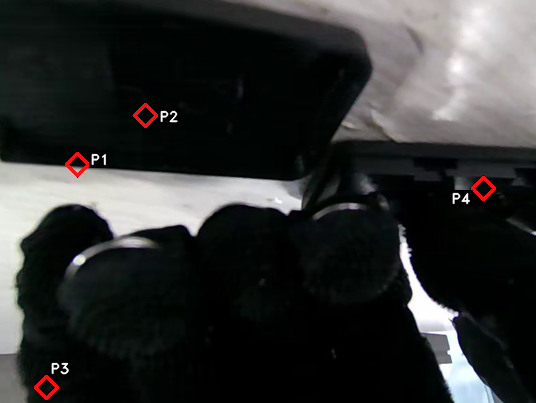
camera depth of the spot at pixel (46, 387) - 8 centimeters.
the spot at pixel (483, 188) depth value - 9 centimeters.
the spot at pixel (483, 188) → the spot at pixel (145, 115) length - 8 centimeters.
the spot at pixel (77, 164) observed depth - 8 centimeters.
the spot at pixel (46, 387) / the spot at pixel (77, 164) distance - 5 centimeters.
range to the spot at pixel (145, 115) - 7 centimeters.
